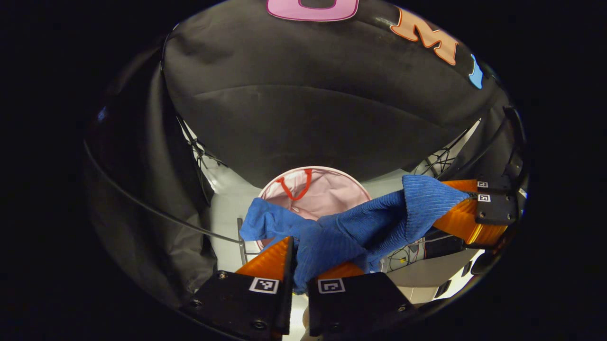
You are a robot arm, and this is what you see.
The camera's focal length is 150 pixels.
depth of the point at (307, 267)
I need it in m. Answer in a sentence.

Looking through the camera, the point at (307, 267) is about 0.085 m away.

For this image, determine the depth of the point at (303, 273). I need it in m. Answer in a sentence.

Measured from the camera, the point at (303, 273) is 0.079 m away.

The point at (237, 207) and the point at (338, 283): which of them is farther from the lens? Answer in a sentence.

Out of the point at (237, 207) and the point at (338, 283), the one further from the camera is the point at (237, 207).

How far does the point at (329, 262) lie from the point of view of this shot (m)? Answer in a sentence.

The z-distance from the camera to the point at (329, 262) is 0.089 m.

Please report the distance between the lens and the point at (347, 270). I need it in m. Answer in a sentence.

From where the picture was taken, the point at (347, 270) is about 0.080 m away.

